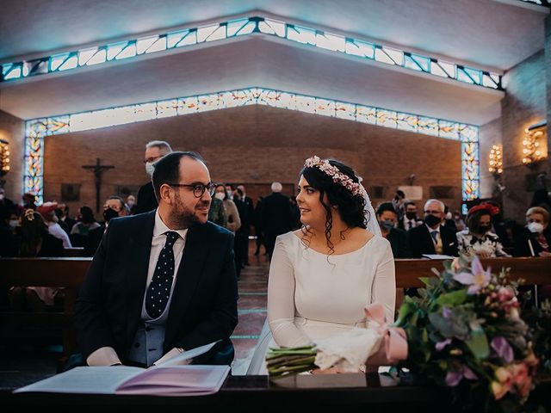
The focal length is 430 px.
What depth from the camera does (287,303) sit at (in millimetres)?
2189

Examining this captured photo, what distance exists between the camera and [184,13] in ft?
34.6

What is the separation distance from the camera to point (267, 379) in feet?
3.71

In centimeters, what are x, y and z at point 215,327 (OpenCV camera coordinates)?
(-28, 57, 203)

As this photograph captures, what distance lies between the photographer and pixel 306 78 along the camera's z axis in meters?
13.8

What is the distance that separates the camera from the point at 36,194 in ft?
48.2

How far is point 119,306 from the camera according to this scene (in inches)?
77.5

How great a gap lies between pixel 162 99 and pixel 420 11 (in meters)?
9.22

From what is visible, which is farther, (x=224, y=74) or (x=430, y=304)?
(x=224, y=74)

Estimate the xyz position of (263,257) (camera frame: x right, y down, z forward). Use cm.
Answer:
(-31, 137, 1150)

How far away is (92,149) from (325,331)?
602 inches

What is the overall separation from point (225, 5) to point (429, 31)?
16.4 feet

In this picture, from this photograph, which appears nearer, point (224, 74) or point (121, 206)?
point (121, 206)

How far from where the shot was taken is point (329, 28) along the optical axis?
11461 mm

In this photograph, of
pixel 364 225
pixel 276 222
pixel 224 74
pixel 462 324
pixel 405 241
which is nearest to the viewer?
pixel 462 324

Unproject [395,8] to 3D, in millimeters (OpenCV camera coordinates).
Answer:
(2621, -4331, 9406)

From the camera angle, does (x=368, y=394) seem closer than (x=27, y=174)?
Yes

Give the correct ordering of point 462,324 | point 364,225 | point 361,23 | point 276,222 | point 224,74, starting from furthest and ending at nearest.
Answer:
point 224,74
point 361,23
point 276,222
point 364,225
point 462,324

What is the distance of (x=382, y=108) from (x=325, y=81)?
3023mm

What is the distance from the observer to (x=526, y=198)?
10.9 meters

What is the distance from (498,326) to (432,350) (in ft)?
0.53

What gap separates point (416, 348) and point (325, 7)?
1056cm

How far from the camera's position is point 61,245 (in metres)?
4.20
